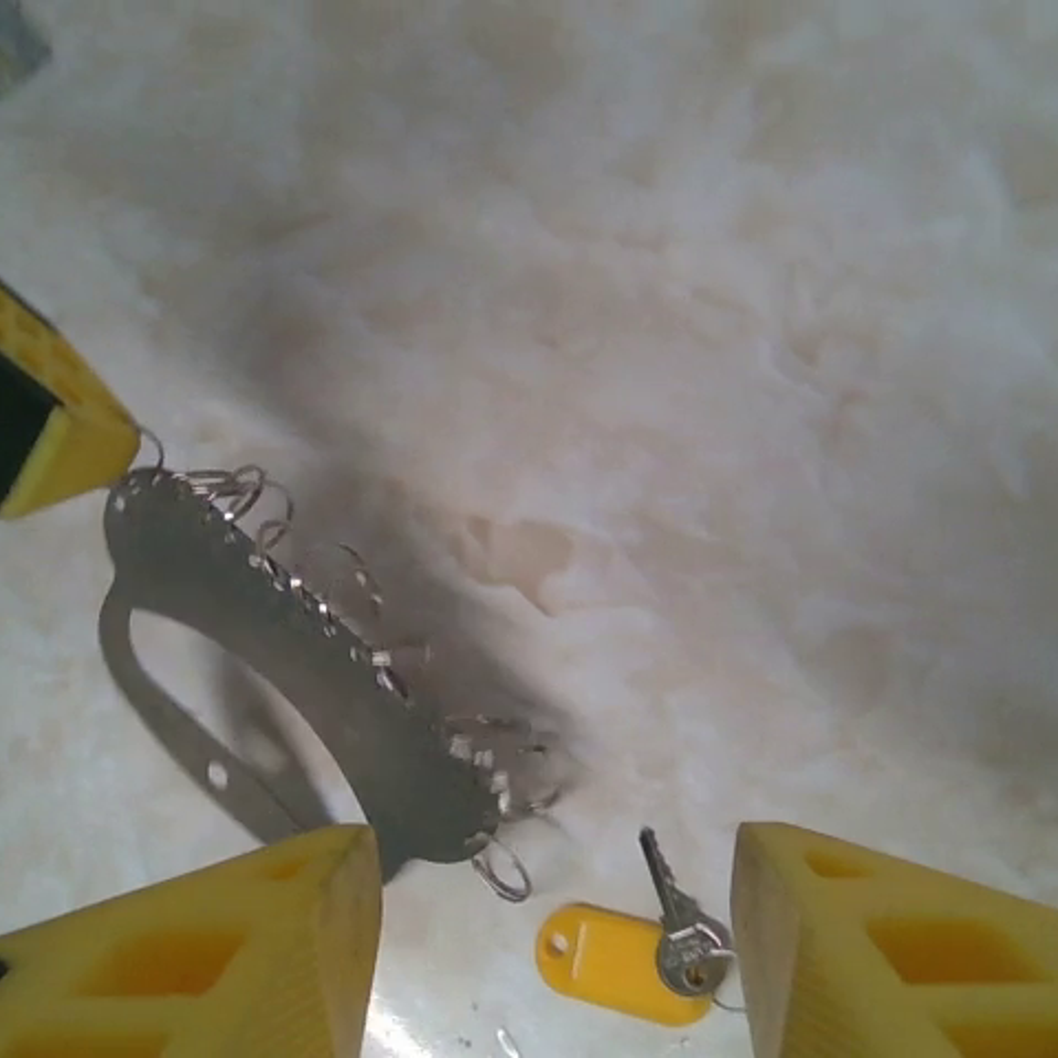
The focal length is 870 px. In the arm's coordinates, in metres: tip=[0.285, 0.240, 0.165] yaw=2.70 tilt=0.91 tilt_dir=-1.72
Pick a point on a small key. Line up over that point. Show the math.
Small key: at (695, 946)
Going straight down, the gripper lands at: (756, 887)
Gap right in the picture ≈ -0.017 m
Gap up in the picture ≈ -0.013 m
Picture right, in the arm's axes = (cos(yaw), sin(yaw)) = (cos(2.70), sin(2.70)) = (-0.904, 0.427)
Picture up, in the arm's axes = (-sin(yaw), cos(yaw)) = (-0.427, -0.904)
Move = gap right × picture right + gap up × picture up = -0.017 × (-0.904, 0.427) + (-0.013) × (-0.427, -0.904) = (0.021, 0.004) m
Target = tip + move = (0.285, 0.240) + (0.021, 0.004) = (0.306, 0.244) m
Length of the move = √(0.021² + 0.004²) = 0.021 m
Lined up already (within 0.02 m)? 0.021 ≥ 0.02, so no
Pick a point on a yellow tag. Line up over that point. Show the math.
Yellow tag: at (591, 948)
Going straight down, the gripper lands at: (756, 887)
Gap right in the picture ≈ -0.044 m
Gap up in the picture ≈ -0.014 m
Picture right, in the arm's axes = (cos(yaw), sin(yaw)) = (cos(2.70), sin(2.70)) = (-0.904, 0.427)
Picture up, in the arm's axes = (-sin(yaw), cos(yaw)) = (-0.427, -0.904)
Move = gap right × picture right + gap up × picture up = -0.044 × (-0.904, 0.427) + (-0.014) × (-0.427, -0.904) = (0.046, -0.006) m
Target = tip + move = (0.285, 0.240) + (0.046, -0.006) = (0.331, 0.234) m
Length of the move = √(0.046² + (-0.006)²) = 0.046 m
Lined up already (within 0.02 m)? 0.046 ≥ 0.02, so no
